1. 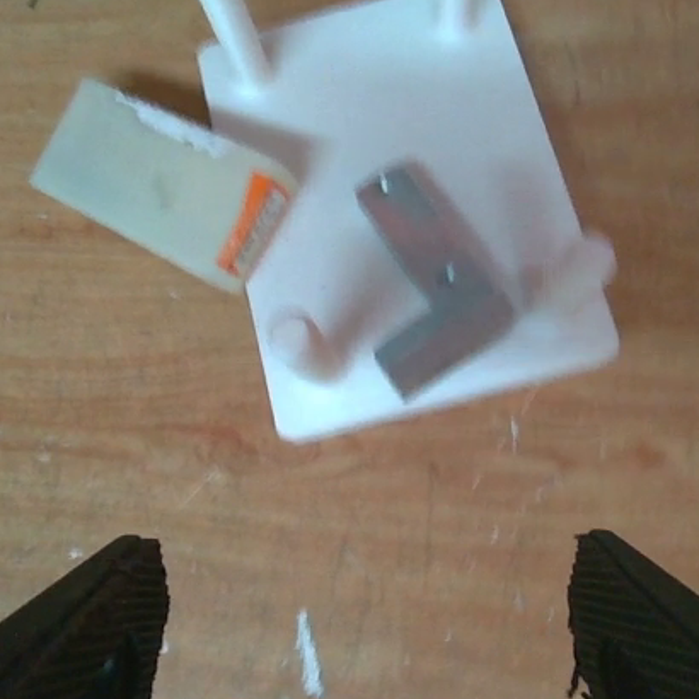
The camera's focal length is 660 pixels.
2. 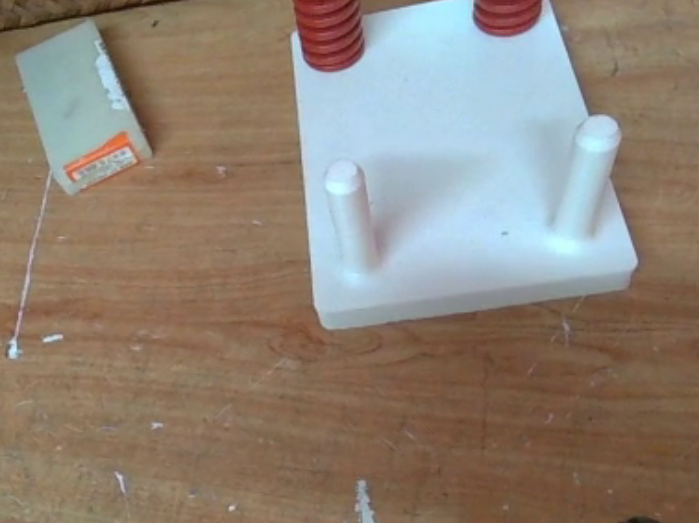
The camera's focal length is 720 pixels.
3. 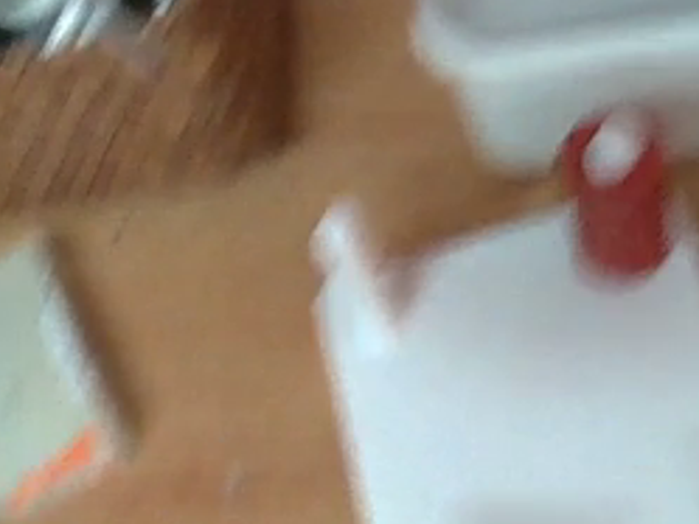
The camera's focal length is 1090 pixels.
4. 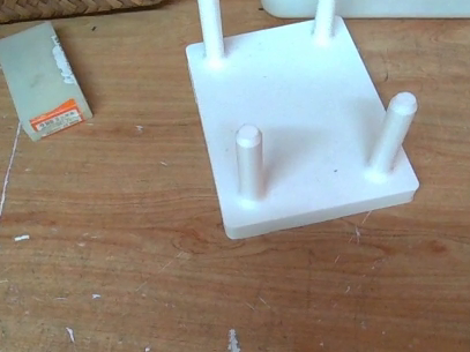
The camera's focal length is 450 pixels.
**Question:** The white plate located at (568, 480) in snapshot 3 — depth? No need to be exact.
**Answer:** Roughly 32 cm

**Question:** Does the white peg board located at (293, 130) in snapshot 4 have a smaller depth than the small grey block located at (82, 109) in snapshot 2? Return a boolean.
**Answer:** True

